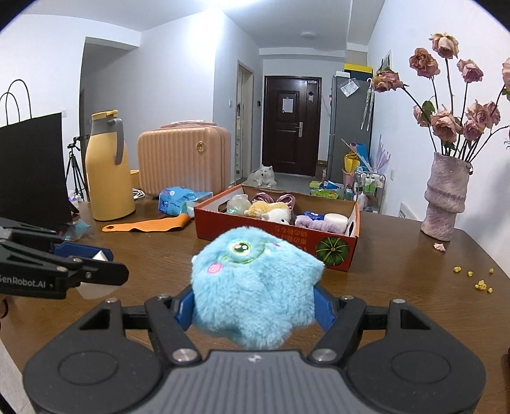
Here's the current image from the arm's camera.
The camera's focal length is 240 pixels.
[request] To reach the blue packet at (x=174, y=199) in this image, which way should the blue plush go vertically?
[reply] Up.
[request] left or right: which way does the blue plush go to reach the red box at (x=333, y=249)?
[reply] Right.
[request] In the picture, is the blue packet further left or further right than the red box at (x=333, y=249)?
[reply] Left.
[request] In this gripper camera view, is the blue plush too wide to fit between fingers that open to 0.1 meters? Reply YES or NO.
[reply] NO.
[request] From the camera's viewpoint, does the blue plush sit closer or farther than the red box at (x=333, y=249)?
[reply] Closer.
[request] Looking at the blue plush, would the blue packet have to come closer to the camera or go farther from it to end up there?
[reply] Closer.
